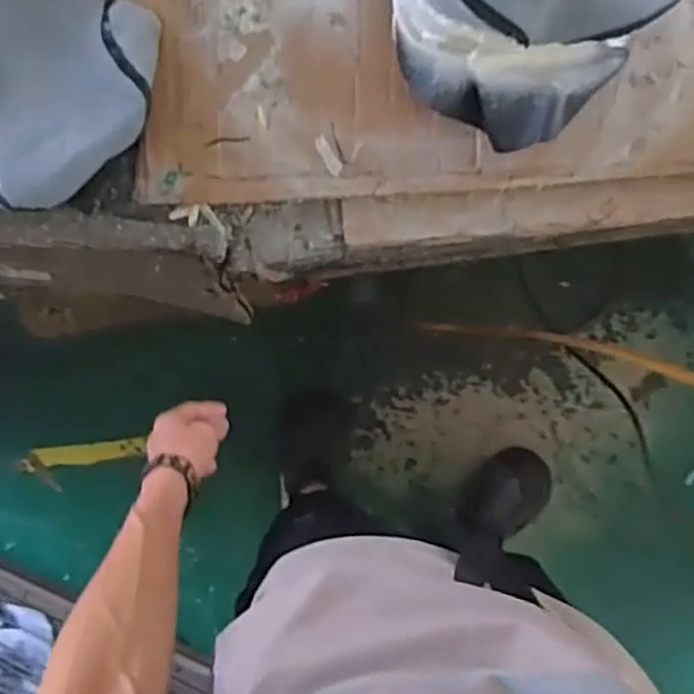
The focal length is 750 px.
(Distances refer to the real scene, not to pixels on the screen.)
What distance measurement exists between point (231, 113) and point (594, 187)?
340 mm

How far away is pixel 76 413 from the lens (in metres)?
1.526

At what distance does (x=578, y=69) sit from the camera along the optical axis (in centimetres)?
64.3

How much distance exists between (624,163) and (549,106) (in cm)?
11.0

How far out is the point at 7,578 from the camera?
4.565 ft

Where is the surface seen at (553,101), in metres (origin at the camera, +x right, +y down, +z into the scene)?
(0.159, -0.200, 0.632)

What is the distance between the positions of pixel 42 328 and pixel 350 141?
0.968 meters

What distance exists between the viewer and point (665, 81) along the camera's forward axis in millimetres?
693

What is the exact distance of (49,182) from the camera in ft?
2.140

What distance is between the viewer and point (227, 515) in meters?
1.510

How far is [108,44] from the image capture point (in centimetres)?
65.8

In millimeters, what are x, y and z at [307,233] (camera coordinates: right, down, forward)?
(-46, -116, 749)

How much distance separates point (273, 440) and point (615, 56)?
102.9 centimetres

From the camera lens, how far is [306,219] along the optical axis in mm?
746

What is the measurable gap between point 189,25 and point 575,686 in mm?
614

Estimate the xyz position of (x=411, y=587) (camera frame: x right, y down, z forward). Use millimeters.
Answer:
(36, 157, 516)

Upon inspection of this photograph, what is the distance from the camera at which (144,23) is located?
2.225ft

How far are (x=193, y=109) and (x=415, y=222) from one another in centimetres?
23.8
